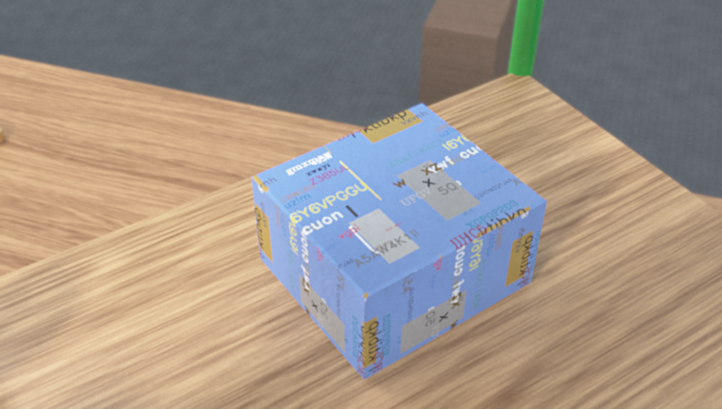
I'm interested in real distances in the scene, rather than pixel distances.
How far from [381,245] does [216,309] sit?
0.062 metres

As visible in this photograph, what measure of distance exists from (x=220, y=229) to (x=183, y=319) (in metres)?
0.040

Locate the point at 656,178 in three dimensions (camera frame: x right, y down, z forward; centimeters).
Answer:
(10.7, -0.9, 31.1)

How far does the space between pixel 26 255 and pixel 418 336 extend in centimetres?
41.5

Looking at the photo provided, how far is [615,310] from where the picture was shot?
266 millimetres

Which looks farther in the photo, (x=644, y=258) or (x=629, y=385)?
(x=644, y=258)

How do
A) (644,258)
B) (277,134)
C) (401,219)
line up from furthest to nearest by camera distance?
(277,134) > (644,258) > (401,219)

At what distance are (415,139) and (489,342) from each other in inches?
2.60

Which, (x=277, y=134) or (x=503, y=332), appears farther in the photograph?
(x=277, y=134)

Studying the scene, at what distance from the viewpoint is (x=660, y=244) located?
0.941 ft

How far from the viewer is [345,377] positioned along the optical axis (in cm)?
24.7

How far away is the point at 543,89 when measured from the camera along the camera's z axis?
0.352 meters

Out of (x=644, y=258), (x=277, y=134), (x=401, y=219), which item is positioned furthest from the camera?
(x=277, y=134)

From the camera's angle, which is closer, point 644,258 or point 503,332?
point 503,332

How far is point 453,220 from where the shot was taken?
0.243m

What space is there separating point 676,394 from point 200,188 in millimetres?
449

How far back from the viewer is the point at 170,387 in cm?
24.5

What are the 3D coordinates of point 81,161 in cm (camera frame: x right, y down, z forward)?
(-21.3, -3.3, 65.9)

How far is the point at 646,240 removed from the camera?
28.8cm

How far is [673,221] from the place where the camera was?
0.968ft

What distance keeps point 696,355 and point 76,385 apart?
17.9 cm

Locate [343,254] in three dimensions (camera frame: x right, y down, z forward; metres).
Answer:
(-0.005, 0.013, 0.233)

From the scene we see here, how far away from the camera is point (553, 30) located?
2.568 meters
